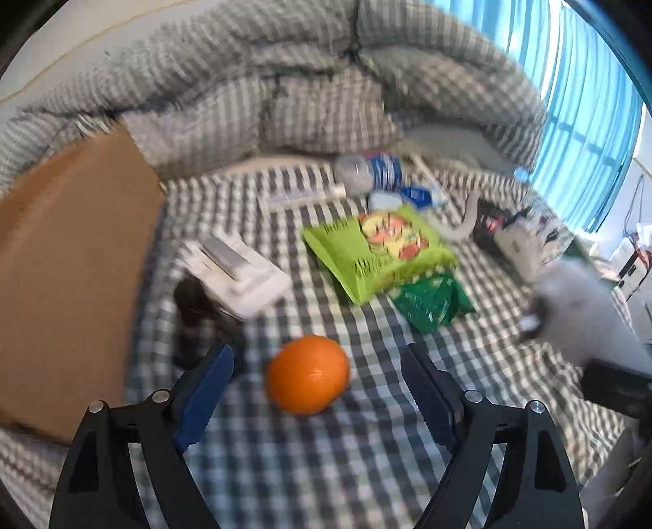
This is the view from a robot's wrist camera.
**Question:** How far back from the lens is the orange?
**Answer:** Around 13.7 cm.

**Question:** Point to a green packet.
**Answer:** (432,299)

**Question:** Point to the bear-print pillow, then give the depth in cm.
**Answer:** I can't find the bear-print pillow in this picture.

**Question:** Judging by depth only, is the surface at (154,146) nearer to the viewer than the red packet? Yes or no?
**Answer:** This photo doesn't show any red packet.

